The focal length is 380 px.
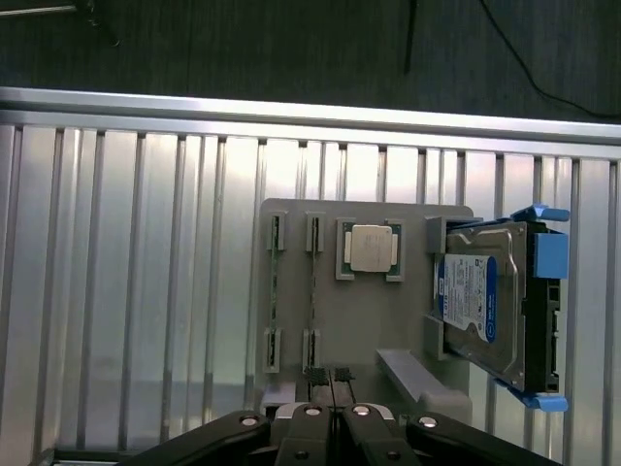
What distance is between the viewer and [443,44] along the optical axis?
1.28 metres

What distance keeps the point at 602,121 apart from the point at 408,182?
133.0 cm

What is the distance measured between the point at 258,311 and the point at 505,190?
0.27 meters

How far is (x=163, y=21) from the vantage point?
1.24 metres

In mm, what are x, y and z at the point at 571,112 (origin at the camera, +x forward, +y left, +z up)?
(1290, -896, 428)

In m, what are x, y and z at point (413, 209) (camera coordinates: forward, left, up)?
(0.374, -0.102, 0.028)

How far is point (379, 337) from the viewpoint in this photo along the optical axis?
367 mm

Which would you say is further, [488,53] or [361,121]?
[488,53]

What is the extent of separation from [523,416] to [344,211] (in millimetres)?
273

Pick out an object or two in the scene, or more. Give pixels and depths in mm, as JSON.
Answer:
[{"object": "ram", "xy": [312, 290], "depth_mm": 363}, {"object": "table", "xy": [116, 290], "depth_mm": 368}, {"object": "grey holder", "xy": [408, 320], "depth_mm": 369}]

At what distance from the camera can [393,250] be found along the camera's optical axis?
0.36m

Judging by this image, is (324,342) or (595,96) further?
(595,96)

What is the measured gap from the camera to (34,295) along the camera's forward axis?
1.197 feet

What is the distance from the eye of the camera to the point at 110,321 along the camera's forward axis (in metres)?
0.37

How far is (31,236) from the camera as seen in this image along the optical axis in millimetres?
366

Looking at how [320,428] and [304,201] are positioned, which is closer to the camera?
[320,428]

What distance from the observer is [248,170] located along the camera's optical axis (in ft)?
1.24

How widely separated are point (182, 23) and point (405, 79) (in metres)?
0.75
